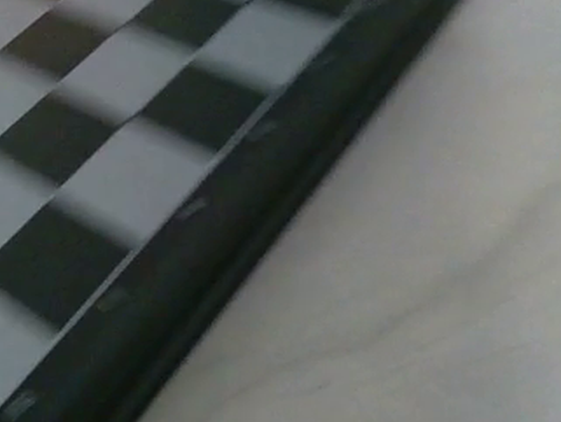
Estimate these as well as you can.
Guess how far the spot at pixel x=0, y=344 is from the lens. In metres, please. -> 0.198 metres
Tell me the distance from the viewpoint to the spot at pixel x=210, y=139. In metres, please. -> 0.241 metres
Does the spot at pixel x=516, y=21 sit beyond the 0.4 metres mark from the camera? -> no
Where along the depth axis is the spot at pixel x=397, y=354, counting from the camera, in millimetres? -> 232 millimetres
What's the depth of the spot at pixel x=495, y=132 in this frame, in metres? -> 0.287 metres
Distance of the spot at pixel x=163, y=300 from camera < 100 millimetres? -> no
